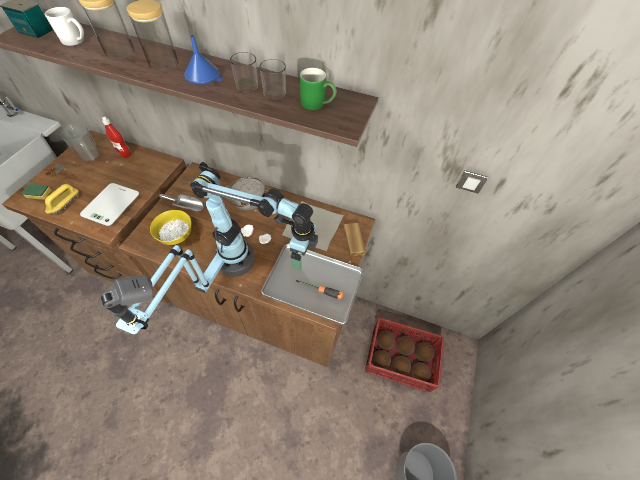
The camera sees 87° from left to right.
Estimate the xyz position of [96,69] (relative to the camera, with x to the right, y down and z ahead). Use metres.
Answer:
(-0.756, -0.577, 1.141)

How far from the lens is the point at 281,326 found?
5.280 feet

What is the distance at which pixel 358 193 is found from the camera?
1514 mm

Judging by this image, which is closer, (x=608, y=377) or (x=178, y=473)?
(x=608, y=377)

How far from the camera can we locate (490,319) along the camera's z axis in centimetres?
194.5

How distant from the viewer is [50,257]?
2.16 meters

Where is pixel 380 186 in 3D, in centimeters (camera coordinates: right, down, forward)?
(25.7, -22.7, 143.2)

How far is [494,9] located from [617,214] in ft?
2.67

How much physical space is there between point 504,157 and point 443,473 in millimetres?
1519

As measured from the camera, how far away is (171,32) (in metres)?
1.21

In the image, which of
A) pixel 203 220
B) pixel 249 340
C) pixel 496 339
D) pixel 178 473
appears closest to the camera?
pixel 203 220

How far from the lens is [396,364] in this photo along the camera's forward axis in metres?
1.97

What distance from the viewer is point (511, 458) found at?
1.41 metres

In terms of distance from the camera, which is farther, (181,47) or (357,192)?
(357,192)

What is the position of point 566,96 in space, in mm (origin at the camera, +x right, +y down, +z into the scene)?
(674, -392, 922)

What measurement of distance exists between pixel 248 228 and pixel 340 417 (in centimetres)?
120.3

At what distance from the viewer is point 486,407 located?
177.6cm

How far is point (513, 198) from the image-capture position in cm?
124.2

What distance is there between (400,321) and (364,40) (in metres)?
1.72

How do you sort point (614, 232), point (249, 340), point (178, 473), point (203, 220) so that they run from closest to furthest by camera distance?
point (614, 232)
point (203, 220)
point (178, 473)
point (249, 340)

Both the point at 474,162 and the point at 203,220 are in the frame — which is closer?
the point at 474,162

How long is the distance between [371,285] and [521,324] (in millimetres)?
825

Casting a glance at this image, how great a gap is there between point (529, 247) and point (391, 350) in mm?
1059
